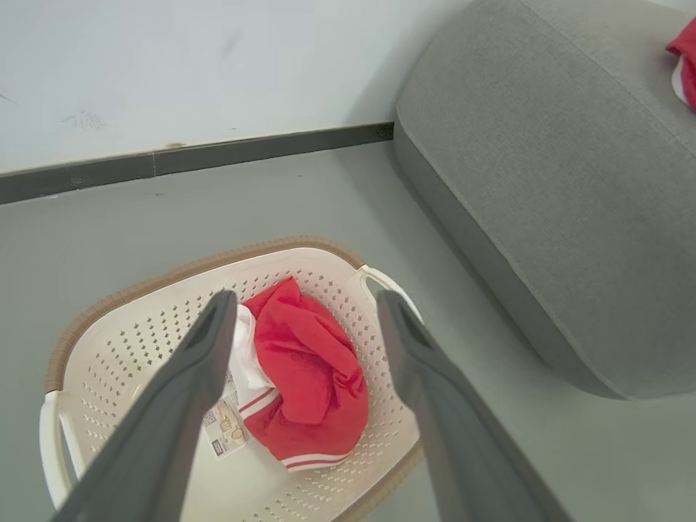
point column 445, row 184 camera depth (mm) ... 551
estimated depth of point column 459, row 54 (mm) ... 475
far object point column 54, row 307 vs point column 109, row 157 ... point column 109, row 157
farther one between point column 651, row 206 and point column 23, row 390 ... point column 651, row 206
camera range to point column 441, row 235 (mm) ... 643
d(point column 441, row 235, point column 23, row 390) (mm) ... 605
